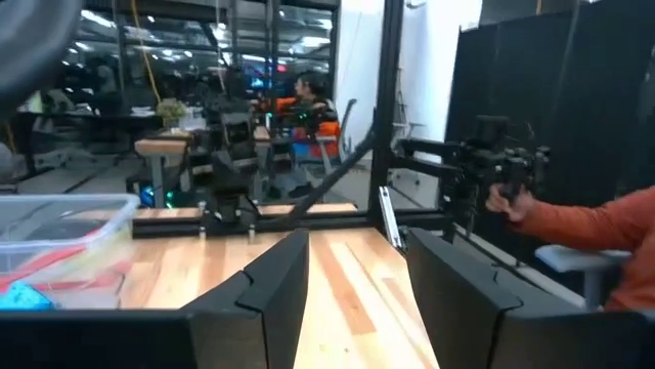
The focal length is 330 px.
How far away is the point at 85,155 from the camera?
4.067 m

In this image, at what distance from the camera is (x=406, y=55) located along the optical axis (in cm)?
407.4

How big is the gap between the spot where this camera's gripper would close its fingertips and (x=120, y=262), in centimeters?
51.0

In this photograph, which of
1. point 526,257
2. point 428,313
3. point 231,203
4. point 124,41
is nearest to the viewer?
point 428,313

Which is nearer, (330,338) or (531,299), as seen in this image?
(531,299)

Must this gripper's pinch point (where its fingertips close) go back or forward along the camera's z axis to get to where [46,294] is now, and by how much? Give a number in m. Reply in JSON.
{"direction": "forward", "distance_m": 0.283}

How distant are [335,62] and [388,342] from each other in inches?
174.34

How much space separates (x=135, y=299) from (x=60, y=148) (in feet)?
14.976

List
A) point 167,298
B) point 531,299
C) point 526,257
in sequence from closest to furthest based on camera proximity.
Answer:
point 531,299, point 167,298, point 526,257

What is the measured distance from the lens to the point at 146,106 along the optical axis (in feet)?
12.785

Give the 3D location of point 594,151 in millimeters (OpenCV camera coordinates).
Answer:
(1468, -202, 1820)

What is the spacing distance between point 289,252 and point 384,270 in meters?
0.582

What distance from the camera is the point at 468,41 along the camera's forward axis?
269.0 cm

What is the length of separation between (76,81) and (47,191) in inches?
62.16

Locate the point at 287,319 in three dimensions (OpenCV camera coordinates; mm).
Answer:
(-10, 30, 75)

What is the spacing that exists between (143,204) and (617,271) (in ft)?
8.216

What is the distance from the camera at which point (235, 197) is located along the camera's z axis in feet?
2.478

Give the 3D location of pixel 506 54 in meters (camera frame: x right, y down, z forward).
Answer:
(1.254, -0.943, 2.337)

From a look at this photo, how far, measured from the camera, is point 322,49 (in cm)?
456.8

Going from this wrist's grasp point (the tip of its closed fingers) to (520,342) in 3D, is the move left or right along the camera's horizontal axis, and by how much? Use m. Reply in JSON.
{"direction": "right", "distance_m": 0.021}

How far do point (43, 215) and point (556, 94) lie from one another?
243.4cm

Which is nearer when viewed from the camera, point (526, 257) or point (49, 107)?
point (526, 257)

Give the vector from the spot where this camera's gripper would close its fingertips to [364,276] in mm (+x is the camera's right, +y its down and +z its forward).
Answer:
(55, 144, 504)

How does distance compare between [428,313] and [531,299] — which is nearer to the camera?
[531,299]

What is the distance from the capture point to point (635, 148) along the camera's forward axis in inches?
64.46

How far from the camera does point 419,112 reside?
395.6cm

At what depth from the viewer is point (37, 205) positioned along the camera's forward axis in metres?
0.507
